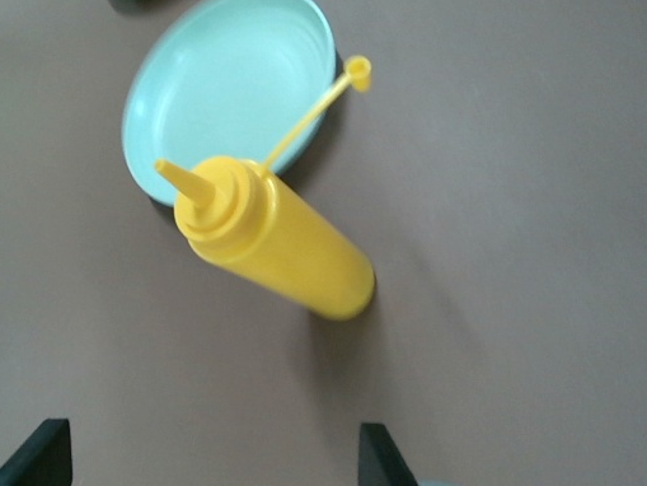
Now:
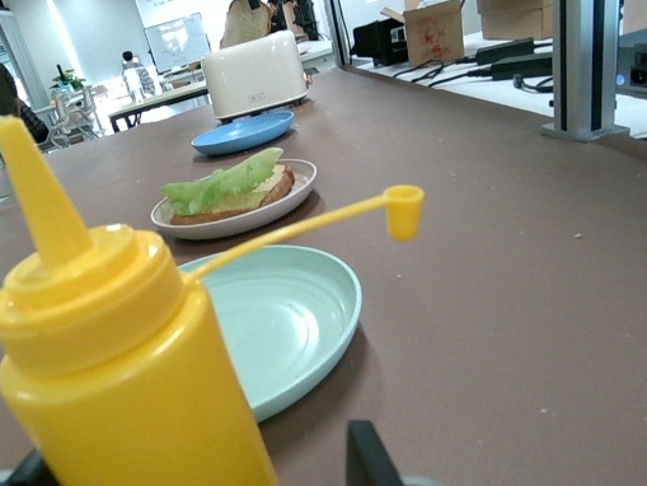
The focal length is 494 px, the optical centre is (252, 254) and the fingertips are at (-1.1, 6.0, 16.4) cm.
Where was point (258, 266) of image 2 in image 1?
[231, 14]
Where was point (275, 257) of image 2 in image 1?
[241, 4]
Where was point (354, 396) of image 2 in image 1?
[347, 113]
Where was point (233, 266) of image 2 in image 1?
[209, 19]
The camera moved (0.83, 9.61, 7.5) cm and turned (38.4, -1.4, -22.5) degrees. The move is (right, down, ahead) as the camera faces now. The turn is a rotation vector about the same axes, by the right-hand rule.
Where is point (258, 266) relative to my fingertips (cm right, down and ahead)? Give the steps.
Same point in image 1: (231, 14)
Lens distortion: small
Corrected for the turn = (231, 14) rotated by (-38.4, 1.4, 22.5) degrees = (267, 367)
Disparity in y = 367 - 266 = 101 px
Pixels from centre = 367 - 254 = 113 px
Depth = (focal length · move down - pixels from centre · move ahead) / disparity = (494 · 9.61 - 113 · 7.5) / 101 = (4747.34 - 847.5) / 101 = 3899.84 / 101 = 38.6 cm
Right of the camera = (x - centre x) · depth / focal length = (258 - 252) · 38.6 / 494 = 0.5 cm
Down from the camera = (y - centre y) · depth / focal length = (266 - 254) · 38.6 / 494 = 0.9 cm
Offset = (right, down, depth) - fingertips = (0.5, 0.9, 38.6) - (-1.1, 6.0, 16.4) = (1.6, -5.1, 22.2) cm
If I closed now, would that point be between the fingertips? no
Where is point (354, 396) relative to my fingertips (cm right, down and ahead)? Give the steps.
Same point in image 1: (347, 113)
Lens distortion: small
Corrected for the turn = (347, 113) rotated by (-38.4, 1.4, 22.5) degrees = (347, 505)
Disparity in y = 505 - 396 = 109 px
Pixels from centre = 505 - 254 = 251 px
Depth = (focal length · move down - pixels from centre · move ahead) / disparity = (494 · 9.61 - 251 · 7.5) / 109 = (4747.34 - 1882.5) / 109 = 2864.84 / 109 = 26.3 cm
Right of the camera = (x - centre x) · depth / focal length = (354 - 252) · 26.3 / 494 = 5.4 cm
Down from the camera = (y - centre y) · depth / focal length = (396 - 254) · 26.3 / 494 = 7.6 cm
Offset = (right, down, depth) - fingertips = (5.4, 7.6, 26.3) - (-1.1, 6.0, 16.4) = (6.5, 1.6, 9.9) cm
If I closed now, would that point be between the fingertips? no
